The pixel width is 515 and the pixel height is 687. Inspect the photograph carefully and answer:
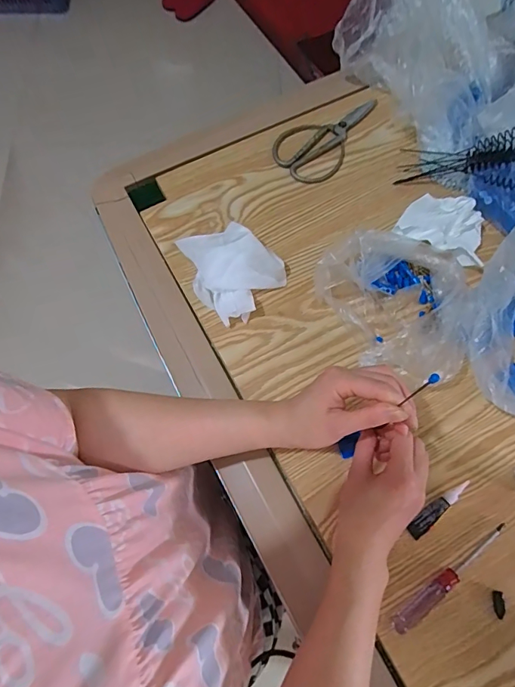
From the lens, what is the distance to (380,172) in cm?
60.8

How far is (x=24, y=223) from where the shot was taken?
1559 mm

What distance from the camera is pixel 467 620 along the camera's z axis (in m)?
0.406

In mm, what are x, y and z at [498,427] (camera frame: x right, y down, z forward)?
(273, 95, 475)

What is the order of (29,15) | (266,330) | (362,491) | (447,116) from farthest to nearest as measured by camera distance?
(29,15)
(447,116)
(266,330)
(362,491)

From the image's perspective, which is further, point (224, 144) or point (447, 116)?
point (224, 144)

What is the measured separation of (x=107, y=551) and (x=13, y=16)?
2593 mm

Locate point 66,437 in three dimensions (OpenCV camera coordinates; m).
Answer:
(-0.159, 0.079, 0.366)

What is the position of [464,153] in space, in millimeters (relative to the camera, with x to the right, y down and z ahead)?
(277, -253, 576)

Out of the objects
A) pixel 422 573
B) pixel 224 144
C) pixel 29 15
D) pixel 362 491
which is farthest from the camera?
pixel 29 15

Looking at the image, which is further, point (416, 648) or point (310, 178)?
point (310, 178)

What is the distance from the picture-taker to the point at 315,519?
1.461 ft

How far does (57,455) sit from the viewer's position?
33.9cm

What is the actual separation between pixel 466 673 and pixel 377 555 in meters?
0.164

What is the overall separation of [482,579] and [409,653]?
10.2 centimetres

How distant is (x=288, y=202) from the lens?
0.592m

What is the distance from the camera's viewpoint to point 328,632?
13.55 inches

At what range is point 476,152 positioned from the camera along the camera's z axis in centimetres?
56.7

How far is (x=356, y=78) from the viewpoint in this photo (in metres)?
0.665

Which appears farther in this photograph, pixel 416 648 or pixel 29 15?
pixel 29 15

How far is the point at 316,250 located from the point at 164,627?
1.440 feet

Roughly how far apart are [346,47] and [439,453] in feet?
1.851

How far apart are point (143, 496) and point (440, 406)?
13.17 inches
